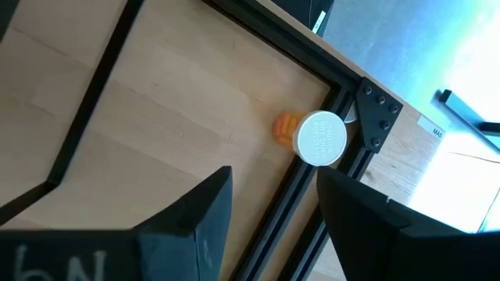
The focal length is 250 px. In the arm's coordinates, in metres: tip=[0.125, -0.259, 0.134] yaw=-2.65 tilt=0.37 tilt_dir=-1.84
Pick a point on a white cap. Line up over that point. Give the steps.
White cap: pixel (317, 140)
Where the gripper would land: (220, 145)
Gap right in the image ~ 0.067 m
Gap up in the image ~ 0.009 m
Image right, in the arm's axes = (cos(yaw), sin(yaw)) = (cos(-2.65), sin(-2.65)) = (-0.882, -0.472)
Image up, in the arm's axes = (-sin(yaw), cos(yaw)) = (0.472, -0.882)
Move = gap right * image right + gap up * image up = 0.067 * (-0.882, -0.472) + 0.009 * (0.472, -0.882) = (-0.055, -0.040) m
Target = tip + move = (0.125, -0.259) + (-0.055, -0.040) = (0.070, -0.299) m
Distance to move = sqrt((-0.055)**2 + (-0.040)**2) = 0.068 m
Lined up before the move (within 0.02 m)? 0.068 >= 0.02, so no
